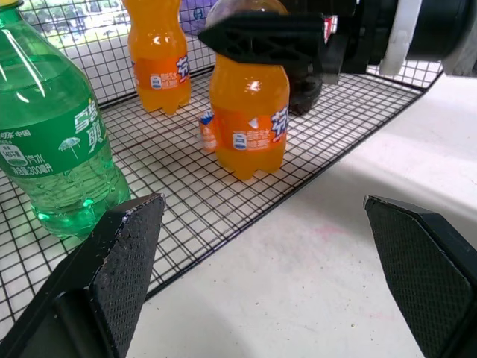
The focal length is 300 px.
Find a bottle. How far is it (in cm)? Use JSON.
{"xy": [156, 41], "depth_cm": 29.6}
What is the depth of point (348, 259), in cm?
19.5
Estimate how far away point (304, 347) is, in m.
0.15
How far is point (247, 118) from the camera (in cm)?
21.6
